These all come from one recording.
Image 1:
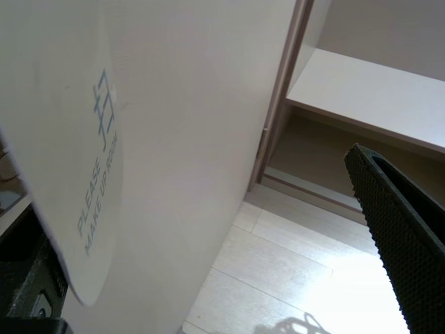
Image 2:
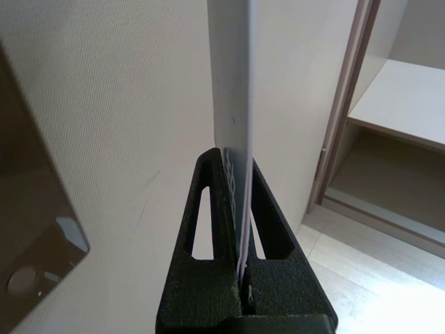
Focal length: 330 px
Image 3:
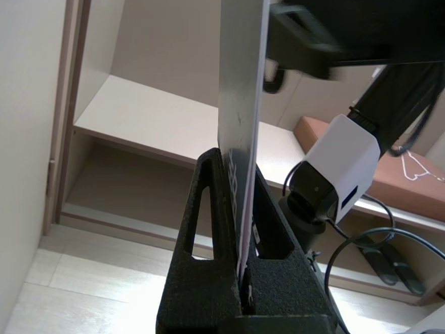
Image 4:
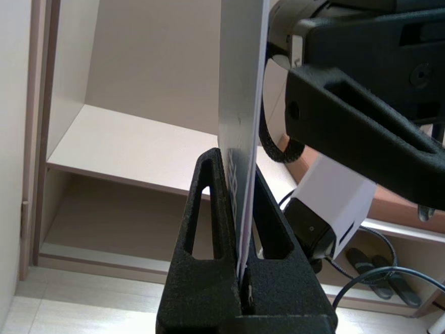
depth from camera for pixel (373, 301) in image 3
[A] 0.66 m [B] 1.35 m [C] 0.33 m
B
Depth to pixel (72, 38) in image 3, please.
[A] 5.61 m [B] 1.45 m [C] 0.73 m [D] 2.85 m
C
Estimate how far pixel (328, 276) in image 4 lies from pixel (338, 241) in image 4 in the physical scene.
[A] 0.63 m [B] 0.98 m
B
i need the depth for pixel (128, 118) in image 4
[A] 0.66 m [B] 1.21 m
B
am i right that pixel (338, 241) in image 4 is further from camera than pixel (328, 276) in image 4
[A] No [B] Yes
A
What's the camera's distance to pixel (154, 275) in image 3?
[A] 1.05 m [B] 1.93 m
A
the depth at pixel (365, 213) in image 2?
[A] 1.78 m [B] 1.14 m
B
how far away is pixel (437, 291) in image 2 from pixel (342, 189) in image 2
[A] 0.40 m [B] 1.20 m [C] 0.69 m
A
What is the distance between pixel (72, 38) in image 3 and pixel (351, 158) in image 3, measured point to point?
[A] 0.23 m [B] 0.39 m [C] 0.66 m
C
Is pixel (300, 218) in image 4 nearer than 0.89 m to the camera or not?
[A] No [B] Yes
B
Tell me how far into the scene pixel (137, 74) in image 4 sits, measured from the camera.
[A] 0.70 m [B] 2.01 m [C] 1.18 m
C
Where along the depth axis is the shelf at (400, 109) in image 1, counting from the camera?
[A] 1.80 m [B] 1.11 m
B
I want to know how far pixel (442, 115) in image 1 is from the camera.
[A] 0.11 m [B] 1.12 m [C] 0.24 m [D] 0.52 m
B
